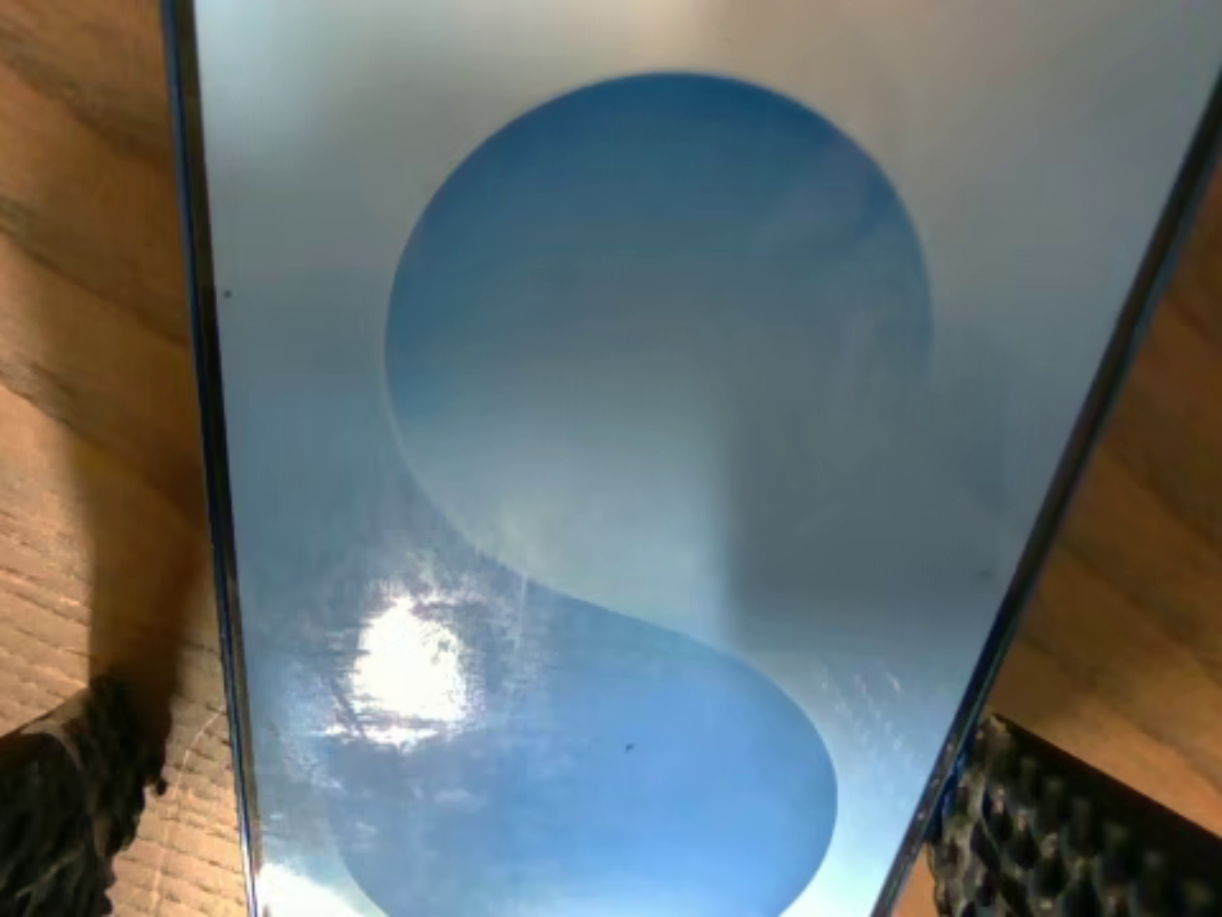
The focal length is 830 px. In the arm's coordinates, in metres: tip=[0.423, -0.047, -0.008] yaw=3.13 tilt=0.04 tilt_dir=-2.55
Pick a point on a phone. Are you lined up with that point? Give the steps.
Phone: at (675, 271)
Spot straight below the gripper: (525, 752)
Offset right in the image ≈ 0.012 m
Offset up in the image ≈ 0.056 m
Image right, in the arm's axes = (cos(yaw), sin(yaw)) = (cos(3.13), sin(3.13)) = (-1.000, 0.012)
Image up, in the arm's axes = (-sin(yaw), cos(yaw)) = (-0.012, -1.000)
Move = offset right * image right + offset up * image up = 0.012 * (-1.000, 0.012) + 0.056 * (-0.012, -1.000) = (-0.013, -0.056) m
New position = tip + move = (0.423, -0.047) + (-0.013, -0.056) = (0.410, -0.103) m
Distance to move = sqrt((-0.013)^2 + (-0.056)^2) = 0.057 m
Lined up (within 0.02 m)? 0.057 >= 0.02, so no
